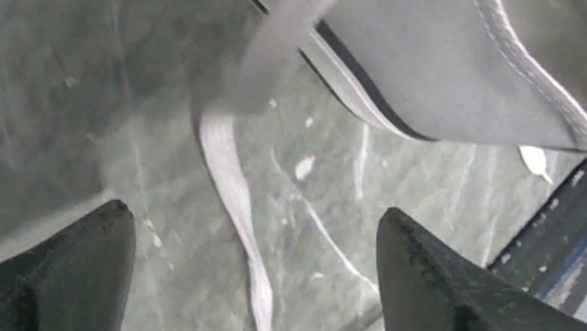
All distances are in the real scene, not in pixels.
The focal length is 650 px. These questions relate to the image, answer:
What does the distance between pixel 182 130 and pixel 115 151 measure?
0.062 feet

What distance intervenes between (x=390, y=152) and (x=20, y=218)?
126mm

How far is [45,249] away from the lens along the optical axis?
0.109 metres

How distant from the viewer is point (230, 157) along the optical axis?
179mm

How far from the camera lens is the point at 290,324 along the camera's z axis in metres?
0.229

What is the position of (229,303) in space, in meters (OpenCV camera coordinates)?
(-0.020, 0.043, 0.205)

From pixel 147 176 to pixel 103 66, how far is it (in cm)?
3.3

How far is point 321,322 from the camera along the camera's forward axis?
0.241 metres

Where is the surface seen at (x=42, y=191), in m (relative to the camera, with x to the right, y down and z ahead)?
(-0.058, 0.006, 0.148)

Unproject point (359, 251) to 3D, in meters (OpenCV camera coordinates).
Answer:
(0.024, 0.031, 0.237)

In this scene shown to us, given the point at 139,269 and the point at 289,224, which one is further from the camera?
the point at 289,224

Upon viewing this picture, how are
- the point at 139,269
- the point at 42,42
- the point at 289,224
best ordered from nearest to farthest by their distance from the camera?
the point at 42,42 < the point at 139,269 < the point at 289,224

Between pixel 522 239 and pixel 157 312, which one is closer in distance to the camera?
pixel 157 312

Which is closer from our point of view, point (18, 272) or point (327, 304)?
point (18, 272)

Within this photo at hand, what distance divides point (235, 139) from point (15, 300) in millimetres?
97

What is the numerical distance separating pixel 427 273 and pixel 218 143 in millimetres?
87

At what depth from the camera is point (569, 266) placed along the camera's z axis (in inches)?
14.47

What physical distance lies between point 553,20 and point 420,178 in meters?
0.113

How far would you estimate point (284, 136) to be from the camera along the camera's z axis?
190mm

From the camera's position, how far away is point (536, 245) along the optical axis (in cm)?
33.4

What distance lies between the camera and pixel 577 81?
0.146 m

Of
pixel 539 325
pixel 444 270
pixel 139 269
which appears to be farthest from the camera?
pixel 139 269

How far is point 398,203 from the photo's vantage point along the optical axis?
241 millimetres
